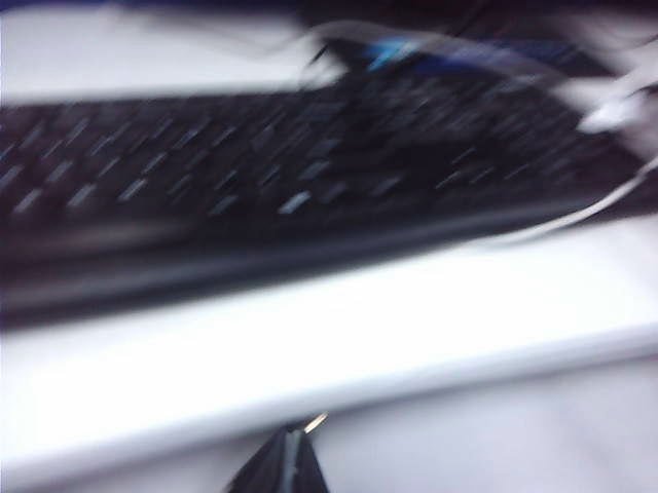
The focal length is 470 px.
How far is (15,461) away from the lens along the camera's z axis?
13.5 cm

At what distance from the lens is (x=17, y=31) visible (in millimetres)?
375

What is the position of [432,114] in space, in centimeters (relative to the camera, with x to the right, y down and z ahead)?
(5.1, -7.2, 25.3)

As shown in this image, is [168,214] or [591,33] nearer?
[168,214]

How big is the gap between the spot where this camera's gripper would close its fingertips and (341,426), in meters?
0.101

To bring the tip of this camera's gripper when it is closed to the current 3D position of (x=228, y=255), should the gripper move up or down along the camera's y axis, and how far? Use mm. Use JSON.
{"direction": "up", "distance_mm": 35}

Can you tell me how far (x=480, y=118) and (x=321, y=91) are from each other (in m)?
0.089

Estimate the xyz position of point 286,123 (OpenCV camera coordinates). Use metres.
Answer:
(-0.026, -0.063, 0.237)

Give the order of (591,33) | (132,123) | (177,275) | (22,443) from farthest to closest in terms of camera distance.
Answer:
(591,33) → (132,123) → (177,275) → (22,443)

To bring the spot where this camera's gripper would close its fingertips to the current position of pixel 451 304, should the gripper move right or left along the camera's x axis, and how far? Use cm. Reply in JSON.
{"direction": "right", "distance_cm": 5.5}

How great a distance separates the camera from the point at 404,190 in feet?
0.666

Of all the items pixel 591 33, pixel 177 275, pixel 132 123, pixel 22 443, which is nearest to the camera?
pixel 22 443

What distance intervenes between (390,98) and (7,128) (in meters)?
0.191

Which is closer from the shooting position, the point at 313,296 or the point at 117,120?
the point at 313,296

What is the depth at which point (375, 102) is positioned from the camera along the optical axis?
259 mm

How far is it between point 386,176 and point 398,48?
0.202 meters

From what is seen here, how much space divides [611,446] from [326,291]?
13.5cm

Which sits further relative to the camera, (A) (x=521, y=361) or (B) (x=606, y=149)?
(B) (x=606, y=149)

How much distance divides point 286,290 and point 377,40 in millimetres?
271

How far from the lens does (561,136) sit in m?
0.243

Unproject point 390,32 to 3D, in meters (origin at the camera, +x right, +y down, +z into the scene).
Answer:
(0.044, -0.182, 0.395)

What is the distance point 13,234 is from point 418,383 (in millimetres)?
155

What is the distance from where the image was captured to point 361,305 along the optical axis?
18.2 cm

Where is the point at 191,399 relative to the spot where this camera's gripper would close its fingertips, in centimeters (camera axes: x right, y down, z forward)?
(-3.8, 1.1, 5.7)

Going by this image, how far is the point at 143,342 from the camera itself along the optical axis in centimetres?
16.5

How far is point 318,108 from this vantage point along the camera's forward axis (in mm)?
252

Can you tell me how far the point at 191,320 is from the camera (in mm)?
173
